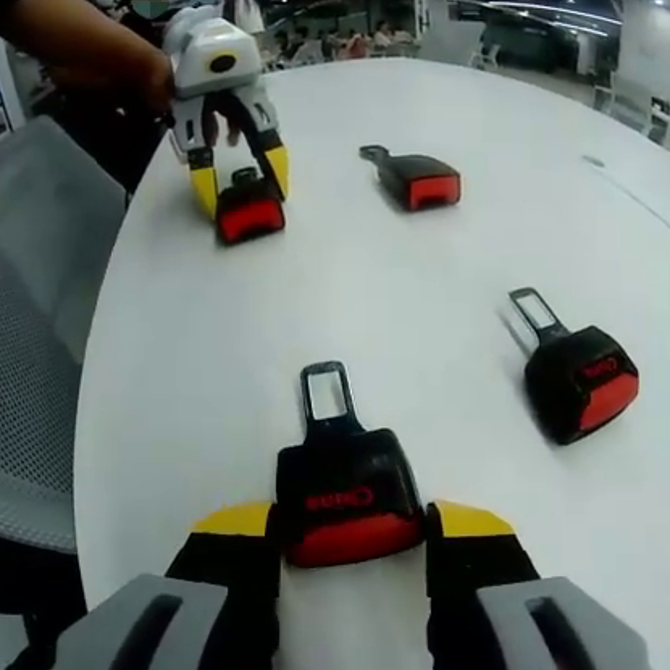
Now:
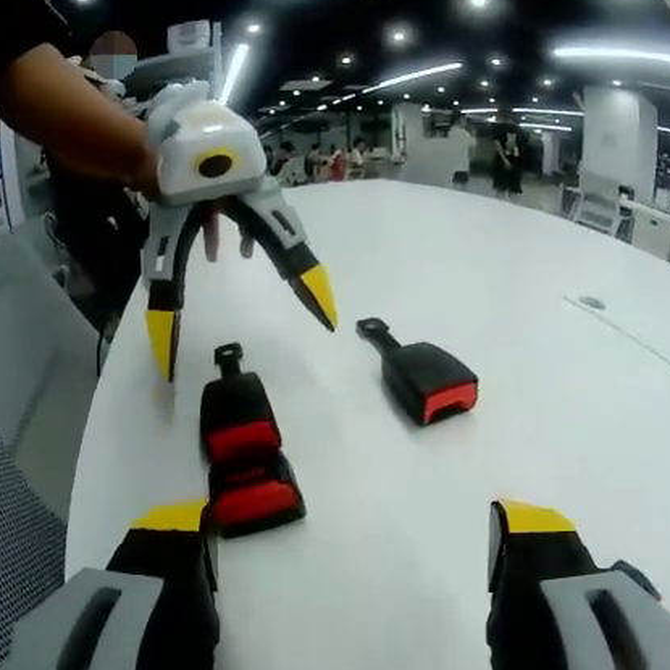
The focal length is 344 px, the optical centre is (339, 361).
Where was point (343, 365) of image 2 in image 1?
[344, 177]
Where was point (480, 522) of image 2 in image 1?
[457, 281]
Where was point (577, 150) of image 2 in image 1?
[612, 56]
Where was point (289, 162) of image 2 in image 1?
[305, 45]
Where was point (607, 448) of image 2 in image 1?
[591, 257]
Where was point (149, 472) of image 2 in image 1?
[168, 265]
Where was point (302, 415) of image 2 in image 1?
[305, 209]
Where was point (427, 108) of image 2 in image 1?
out of view
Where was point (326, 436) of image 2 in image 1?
[324, 220]
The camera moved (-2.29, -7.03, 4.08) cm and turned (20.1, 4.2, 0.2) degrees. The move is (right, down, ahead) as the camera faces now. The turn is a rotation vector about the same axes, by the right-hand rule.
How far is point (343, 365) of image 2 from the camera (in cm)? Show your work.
Same point in image 1: (344, 177)
Lens distortion: too large to triangulate
Depth ~ 31.2 cm
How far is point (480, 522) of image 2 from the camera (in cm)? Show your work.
Same point in image 1: (457, 281)
Lens distortion: too large to triangulate
Depth ~ 17.1 cm
